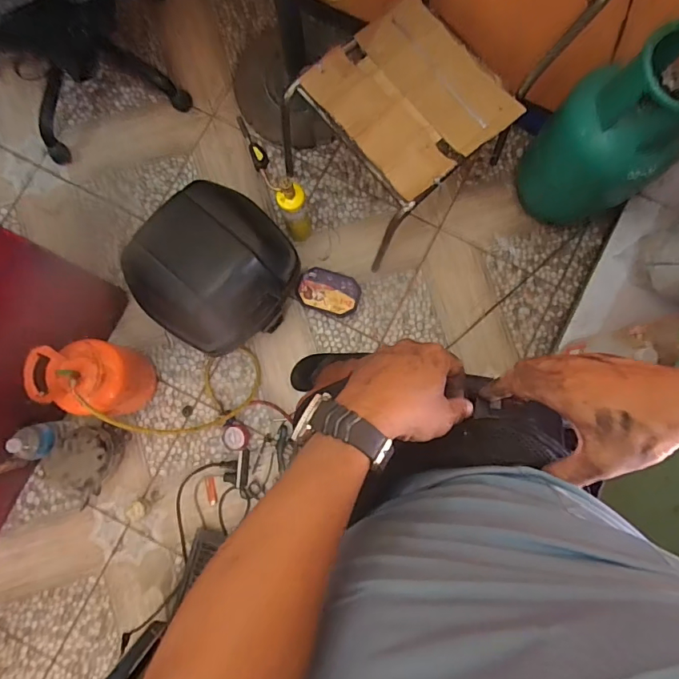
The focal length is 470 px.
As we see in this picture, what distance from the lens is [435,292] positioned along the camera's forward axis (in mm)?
1400

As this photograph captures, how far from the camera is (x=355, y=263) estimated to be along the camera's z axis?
1.432 metres

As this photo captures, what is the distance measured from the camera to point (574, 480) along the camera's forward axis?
0.350m

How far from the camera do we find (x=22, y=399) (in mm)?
1084

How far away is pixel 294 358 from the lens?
4.521ft

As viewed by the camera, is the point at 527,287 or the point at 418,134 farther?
the point at 527,287

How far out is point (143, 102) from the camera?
1.475 metres

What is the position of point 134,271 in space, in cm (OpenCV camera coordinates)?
(-50.4, -16.6, 115.6)

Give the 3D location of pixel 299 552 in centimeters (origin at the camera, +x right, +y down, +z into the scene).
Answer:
(-2.5, 13.1, 29.1)

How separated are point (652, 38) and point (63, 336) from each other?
138.2cm

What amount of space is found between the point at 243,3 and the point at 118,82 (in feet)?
1.558

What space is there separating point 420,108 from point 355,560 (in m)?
1.019

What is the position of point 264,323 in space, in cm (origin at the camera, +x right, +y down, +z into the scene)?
(-19.8, -4.3, 124.7)

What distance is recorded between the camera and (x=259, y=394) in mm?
1360

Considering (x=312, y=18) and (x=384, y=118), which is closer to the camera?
(x=384, y=118)

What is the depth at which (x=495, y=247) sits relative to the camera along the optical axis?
1.413 metres

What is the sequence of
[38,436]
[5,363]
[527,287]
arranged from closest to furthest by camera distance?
[5,363]
[38,436]
[527,287]

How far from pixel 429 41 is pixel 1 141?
1351 millimetres

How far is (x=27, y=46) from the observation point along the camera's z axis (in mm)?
1120

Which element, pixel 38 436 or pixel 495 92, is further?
pixel 38 436

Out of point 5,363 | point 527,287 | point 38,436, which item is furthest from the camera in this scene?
point 527,287

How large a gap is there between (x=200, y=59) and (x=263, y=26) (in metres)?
0.226

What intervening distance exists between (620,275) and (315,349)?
0.873m
